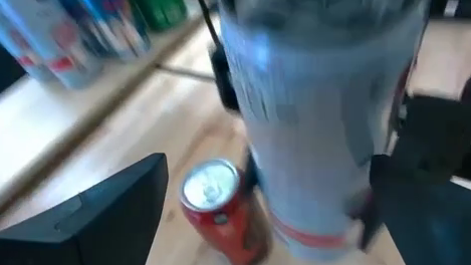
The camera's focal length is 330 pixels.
Q1. Using the wrist camera's axes, express the position of the silver lid seen at (211,182) relative to the can seen at (222,209) as left/right, up/down and forward/back distances. Answer in inches. Use signs: + is left and down and forward. Return JSON.
A1. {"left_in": 0.4, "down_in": -0.7, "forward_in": 0.7}

Q2. Is the silver lid seen at (211,182) narrow enough to fit in the gripper, which opens to 4.1 in? Return JSON.
A2. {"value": true}

